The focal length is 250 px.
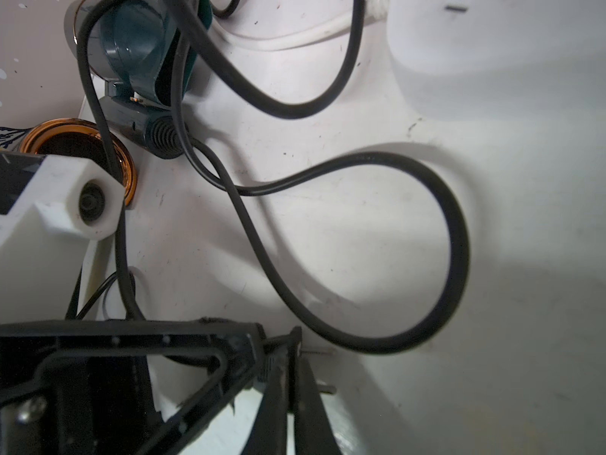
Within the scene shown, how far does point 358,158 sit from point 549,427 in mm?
99

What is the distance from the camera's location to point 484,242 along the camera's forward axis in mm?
88

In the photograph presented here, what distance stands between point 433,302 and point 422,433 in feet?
0.133

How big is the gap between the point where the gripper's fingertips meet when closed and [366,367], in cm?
2.8

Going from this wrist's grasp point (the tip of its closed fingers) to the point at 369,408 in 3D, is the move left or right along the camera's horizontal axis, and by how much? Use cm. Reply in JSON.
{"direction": "right", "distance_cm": 2.8}

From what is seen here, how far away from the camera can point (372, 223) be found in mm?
108

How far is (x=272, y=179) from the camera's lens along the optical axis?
140 mm

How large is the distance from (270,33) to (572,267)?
185 mm

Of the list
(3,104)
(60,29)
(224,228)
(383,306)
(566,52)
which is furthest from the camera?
(60,29)

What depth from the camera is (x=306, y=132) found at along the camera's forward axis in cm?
13.4

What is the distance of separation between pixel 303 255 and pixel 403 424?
0.069m

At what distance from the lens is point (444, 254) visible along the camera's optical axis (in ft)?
0.305

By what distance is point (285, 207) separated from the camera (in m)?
0.133

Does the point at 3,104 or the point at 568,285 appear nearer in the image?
the point at 568,285

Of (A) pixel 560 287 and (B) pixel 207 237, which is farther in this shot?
(B) pixel 207 237

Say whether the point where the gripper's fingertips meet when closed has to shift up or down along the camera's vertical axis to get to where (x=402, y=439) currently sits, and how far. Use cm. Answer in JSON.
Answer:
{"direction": "down", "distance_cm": 1.8}

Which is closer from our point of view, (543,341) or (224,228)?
(543,341)

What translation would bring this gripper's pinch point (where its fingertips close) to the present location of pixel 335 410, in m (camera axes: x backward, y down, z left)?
(-0.007, 0.018, -0.017)

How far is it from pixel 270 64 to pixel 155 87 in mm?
76

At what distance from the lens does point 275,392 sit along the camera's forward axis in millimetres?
75

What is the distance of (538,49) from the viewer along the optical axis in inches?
2.61

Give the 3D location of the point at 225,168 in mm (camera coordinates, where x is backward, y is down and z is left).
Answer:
(-163, -36, 50)

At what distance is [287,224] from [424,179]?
0.209 feet

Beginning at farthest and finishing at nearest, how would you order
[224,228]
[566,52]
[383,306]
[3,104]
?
[3,104]
[224,228]
[383,306]
[566,52]

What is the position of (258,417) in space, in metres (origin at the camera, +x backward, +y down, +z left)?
(-0.067, 0.046, 0.012)

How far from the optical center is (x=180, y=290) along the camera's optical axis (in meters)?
0.164

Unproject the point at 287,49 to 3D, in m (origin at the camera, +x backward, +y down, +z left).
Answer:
(-0.155, -0.102, 0.010)
